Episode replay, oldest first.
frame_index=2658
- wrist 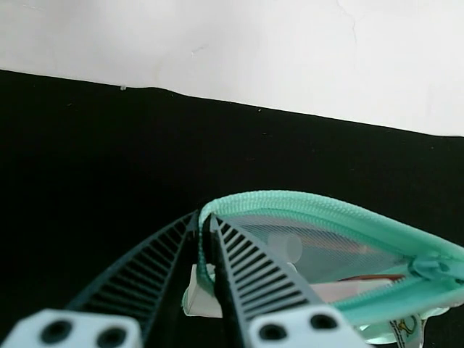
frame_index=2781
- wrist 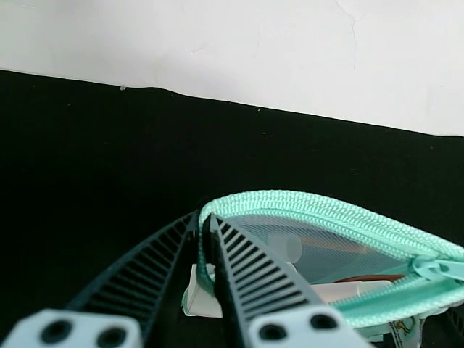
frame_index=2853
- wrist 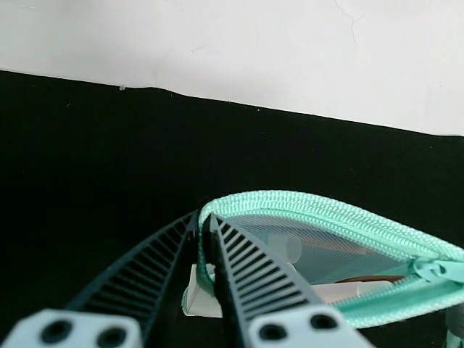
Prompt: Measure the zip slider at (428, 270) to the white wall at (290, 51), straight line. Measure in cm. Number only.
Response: 19.2

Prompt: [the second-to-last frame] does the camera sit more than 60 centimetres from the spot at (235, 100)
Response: no

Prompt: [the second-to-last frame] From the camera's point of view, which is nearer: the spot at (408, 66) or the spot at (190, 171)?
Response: spot at (190, 171)

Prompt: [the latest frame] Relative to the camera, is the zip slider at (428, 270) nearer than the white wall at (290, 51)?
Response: yes

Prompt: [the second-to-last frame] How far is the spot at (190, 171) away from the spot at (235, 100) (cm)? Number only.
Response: 6.7

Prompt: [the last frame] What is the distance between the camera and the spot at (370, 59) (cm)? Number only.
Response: 28.3

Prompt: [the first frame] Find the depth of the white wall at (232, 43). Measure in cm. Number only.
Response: 26.4

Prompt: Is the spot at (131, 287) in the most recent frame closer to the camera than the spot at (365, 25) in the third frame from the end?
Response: yes

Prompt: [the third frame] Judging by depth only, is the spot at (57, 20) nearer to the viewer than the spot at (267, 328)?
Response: no

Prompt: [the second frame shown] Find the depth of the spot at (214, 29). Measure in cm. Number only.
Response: 26.1

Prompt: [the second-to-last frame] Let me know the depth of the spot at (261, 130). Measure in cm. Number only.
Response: 25.8

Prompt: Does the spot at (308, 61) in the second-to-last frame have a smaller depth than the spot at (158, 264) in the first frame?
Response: no

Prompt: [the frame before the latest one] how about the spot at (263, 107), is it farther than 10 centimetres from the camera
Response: yes

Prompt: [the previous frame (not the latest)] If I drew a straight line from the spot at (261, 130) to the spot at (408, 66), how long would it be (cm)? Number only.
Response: 14.8

